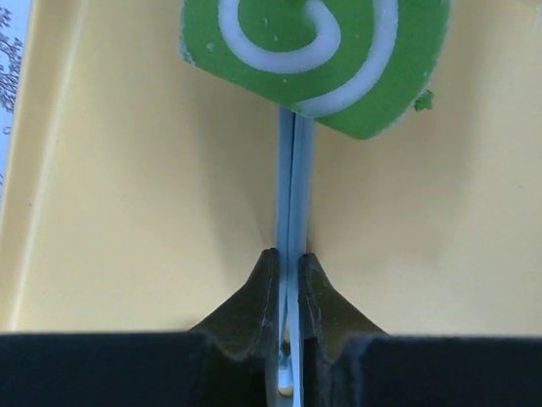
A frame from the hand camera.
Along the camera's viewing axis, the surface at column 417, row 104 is 12 centimetres out.
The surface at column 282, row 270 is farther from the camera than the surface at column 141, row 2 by 2 centimetres.
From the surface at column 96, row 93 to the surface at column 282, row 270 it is 9 centimetres.
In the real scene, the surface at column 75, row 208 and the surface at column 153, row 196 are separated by 4 centimetres, point to point.
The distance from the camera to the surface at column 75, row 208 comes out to 17 centimetres.
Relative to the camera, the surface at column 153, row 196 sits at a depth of 16 centimetres.
